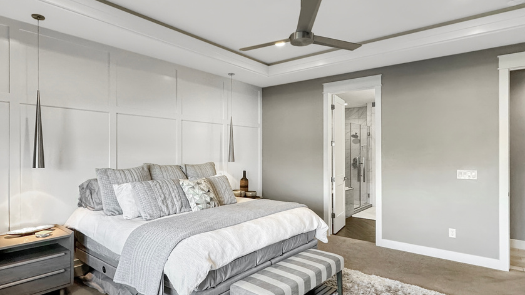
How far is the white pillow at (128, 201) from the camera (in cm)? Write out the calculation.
Edges: (124, 183), (128, 219)
True size ≈ 35.9 cm
Apparent size = sqrt((128 - 124)^2 + (219 - 183)^2) = 36 px
Focal length ≈ 310 px
Depth = focal length * true size / apparent size = 310 * 35.9 / 36 = 309.1 cm
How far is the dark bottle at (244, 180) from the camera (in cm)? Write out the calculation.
Edges: (244, 170), (243, 191)
True size ≈ 34.7 cm
Apparent size = sqrt((244 - 243)^2 + (191 - 170)^2) = 21 px
Depth = focal length * true size / apparent size = 310 * 34.7 / 21 = 512.2 cm
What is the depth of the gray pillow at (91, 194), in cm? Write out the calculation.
Edges: (92, 178), (92, 210)
True size ≈ 34.2 cm
Apparent size = 210 - 178 = 32 px
Depth = focal length * true size / apparent size = 310 * 34.2 / 32 = 331.3 cm
